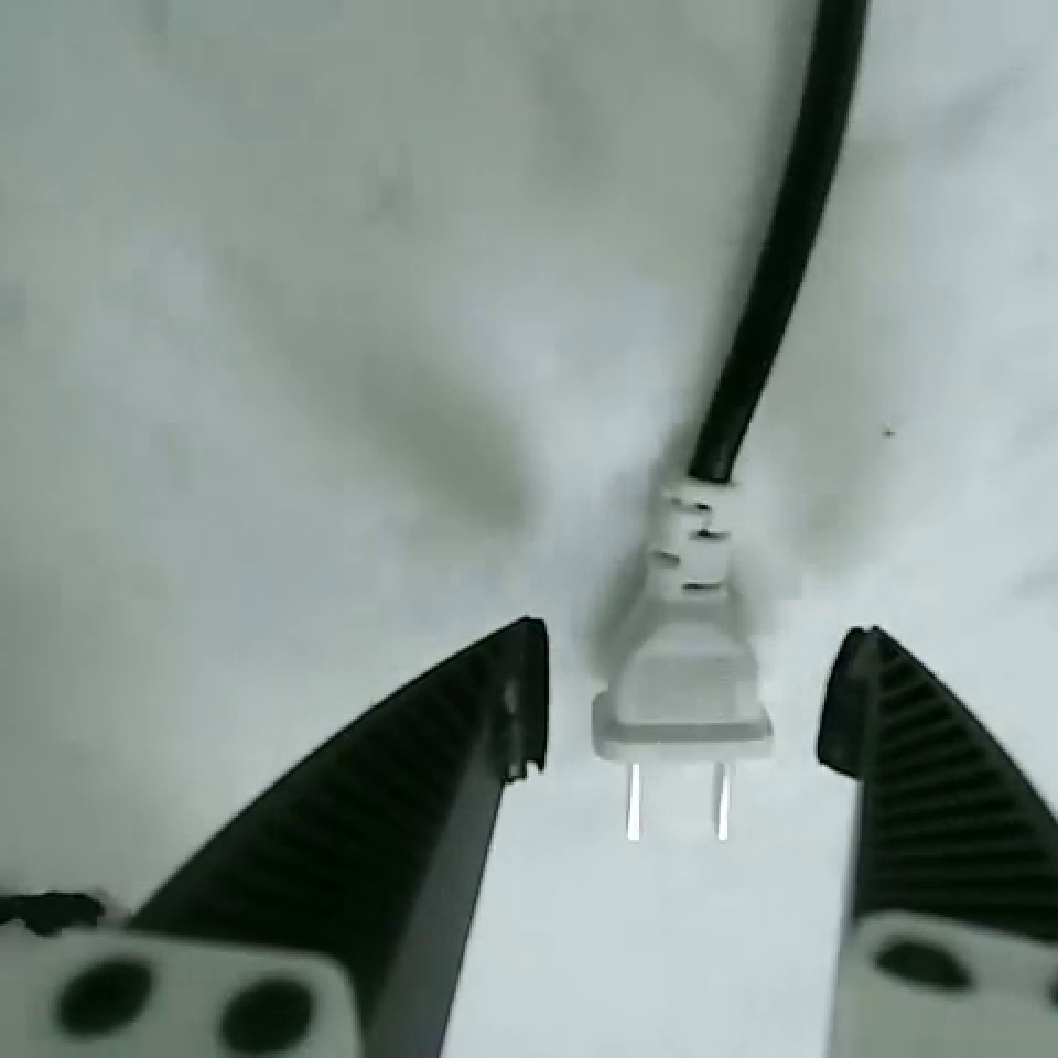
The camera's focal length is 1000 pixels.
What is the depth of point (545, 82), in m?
0.112
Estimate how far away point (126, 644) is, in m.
0.152
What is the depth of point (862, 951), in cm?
7.9
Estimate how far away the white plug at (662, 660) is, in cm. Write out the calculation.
True size ≈ 2.0 cm
Opposite edges: (613, 660), (754, 660)
Size in the image = 754 − 613 = 141 px
Depth = focal length × true size / size in the image = 1000 × 2.0 / 141 = 14.2 cm
